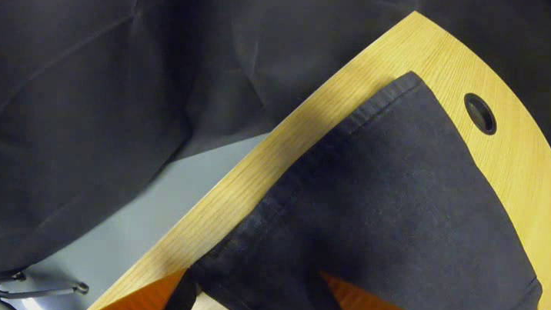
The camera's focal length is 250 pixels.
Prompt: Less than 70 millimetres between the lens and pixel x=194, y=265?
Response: no

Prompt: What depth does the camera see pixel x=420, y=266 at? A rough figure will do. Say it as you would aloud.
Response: one hundred thirty-six millimetres

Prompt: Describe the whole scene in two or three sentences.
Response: A piece of dark fabric with a stitched edge lies on a light wood-grain surface with a curved edge. More black cloth fills the upper left, with a grey area visible beneath it. Orange gripper parts poke in at the bottom, and there is some metal hardware in the lower left corner.

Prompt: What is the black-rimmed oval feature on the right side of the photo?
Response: A hole in the tabletop, probably for cables

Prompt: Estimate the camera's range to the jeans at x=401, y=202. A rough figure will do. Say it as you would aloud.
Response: one hundred forty-four millimetres

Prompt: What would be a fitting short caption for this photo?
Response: An orange-tipped gripper reaches towards dark fabric on a wood-grain tabletop.

